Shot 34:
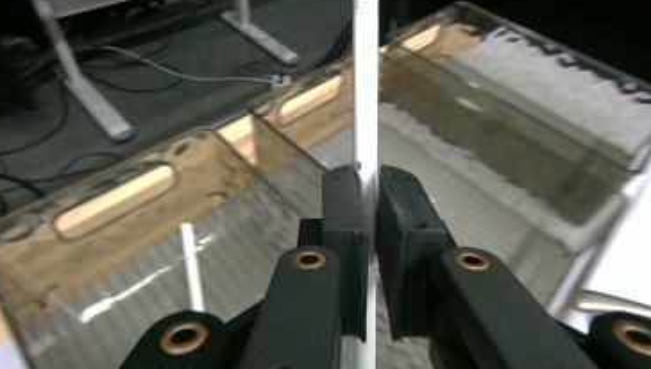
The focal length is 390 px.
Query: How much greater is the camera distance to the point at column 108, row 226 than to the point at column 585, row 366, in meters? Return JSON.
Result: {"value_m": 0.231}
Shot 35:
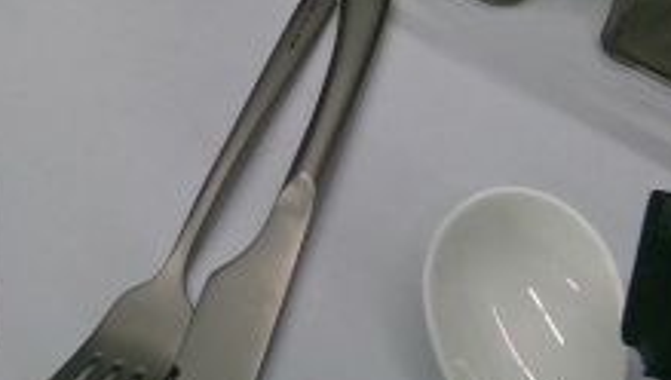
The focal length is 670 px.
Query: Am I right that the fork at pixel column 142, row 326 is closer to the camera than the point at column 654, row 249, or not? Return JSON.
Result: {"value": false}
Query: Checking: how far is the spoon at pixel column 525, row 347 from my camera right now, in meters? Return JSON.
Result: {"value_m": 0.151}
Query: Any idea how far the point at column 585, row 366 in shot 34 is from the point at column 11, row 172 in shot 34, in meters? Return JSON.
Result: {"value_m": 1.513}
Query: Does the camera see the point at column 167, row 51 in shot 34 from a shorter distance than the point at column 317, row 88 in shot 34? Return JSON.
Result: {"value": false}
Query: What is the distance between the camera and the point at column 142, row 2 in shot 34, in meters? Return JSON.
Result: {"value_m": 1.839}
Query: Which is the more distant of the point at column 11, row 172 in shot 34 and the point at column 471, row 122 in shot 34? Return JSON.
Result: {"value": "point at column 11, row 172 in shot 34"}
